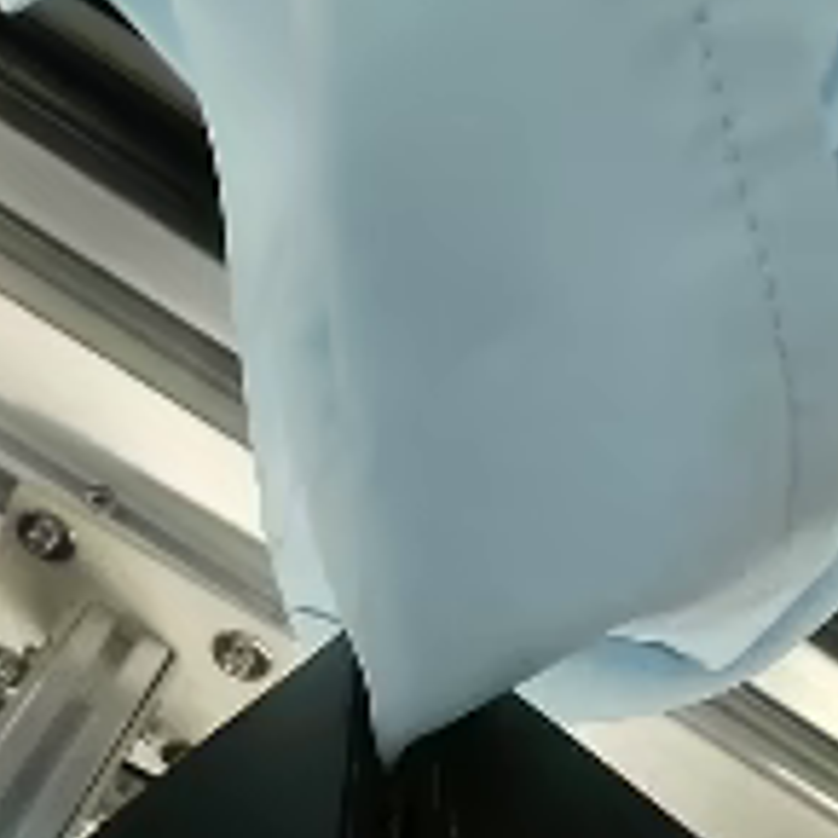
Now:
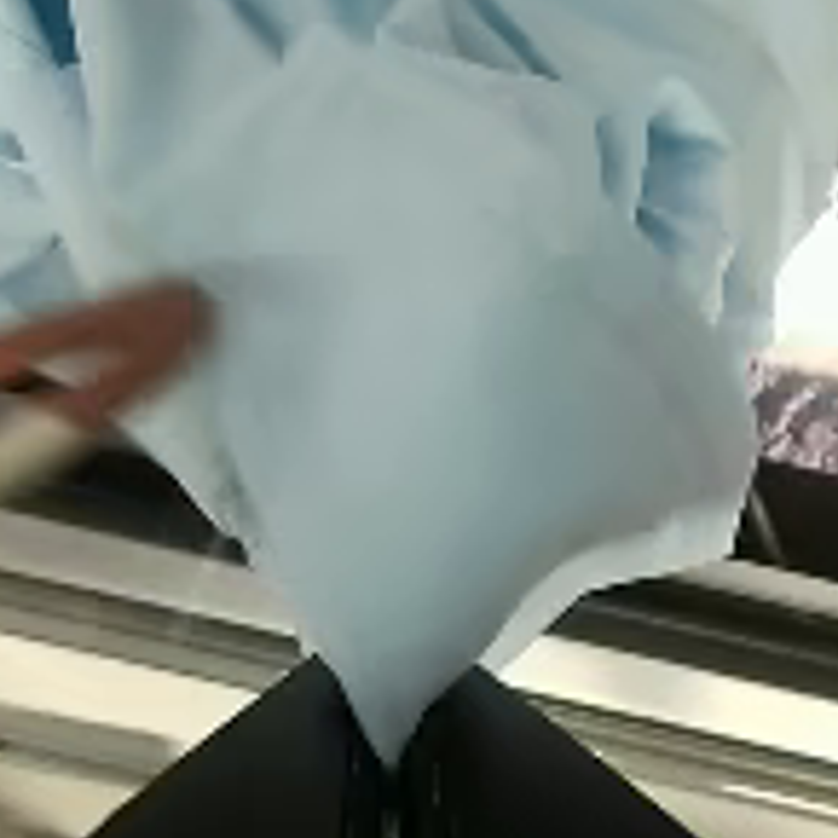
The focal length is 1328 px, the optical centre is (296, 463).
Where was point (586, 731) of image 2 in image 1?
[779, 732]
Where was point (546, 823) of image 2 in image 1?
on the gripper
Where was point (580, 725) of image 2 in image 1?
[776, 724]
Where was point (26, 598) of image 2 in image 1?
[210, 369]
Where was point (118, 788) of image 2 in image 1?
[237, 608]
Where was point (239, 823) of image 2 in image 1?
on the gripper
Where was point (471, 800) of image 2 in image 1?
on the gripper
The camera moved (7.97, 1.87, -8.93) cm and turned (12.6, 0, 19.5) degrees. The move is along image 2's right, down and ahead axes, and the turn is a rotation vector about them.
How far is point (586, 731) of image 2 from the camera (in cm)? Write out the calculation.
Match in image 1: (779, 732)
Lens distortion: small
With the camera's turn undone = (779, 732) rotated by (-12.6, 0, -19.5) degrees = (923, 856)
Disparity in x = 923 - 586 = 337 px
Pixels from centre = 923 - 296 = 627 px
Depth = (focal length × move right - pixels from centre × move ahead) / disparity = (1328 × 7.97 - 627 × (-8.93)) / 337 = (10584.16 - (-5599.11)) / 337 = 16183.27 / 337 = 48.0 cm
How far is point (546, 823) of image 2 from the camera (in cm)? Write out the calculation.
Match in image 1: it moves with the camera, so can't triangulate
Depth by eye ≈ 10.9 cm
